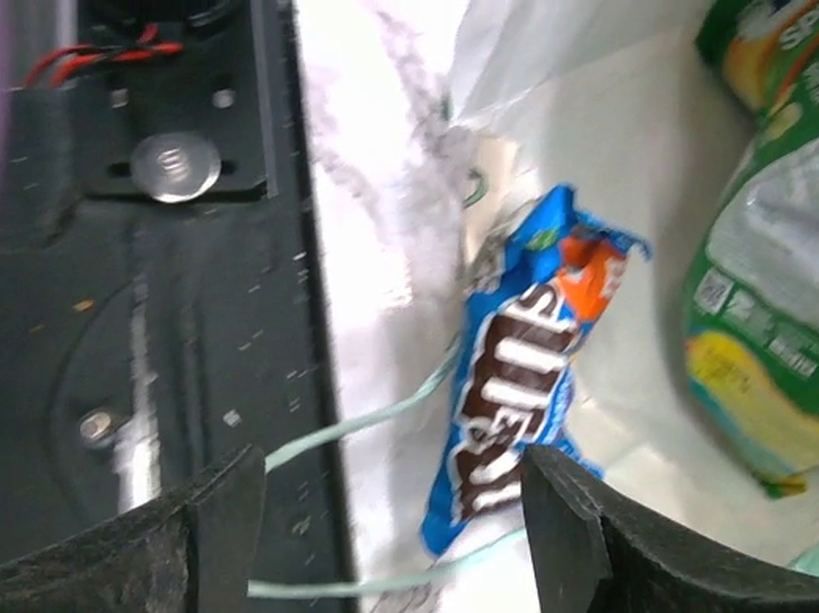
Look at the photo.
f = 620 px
**If this photo were flipped top to bottom, would the green packet at (804, 278) appear to the right or left of the colourful packet at (532, 313)?**
right

**Shove the green packet at (804, 278) toward the colourful packet at (532, 313): does it go left or right in this picture?**
left

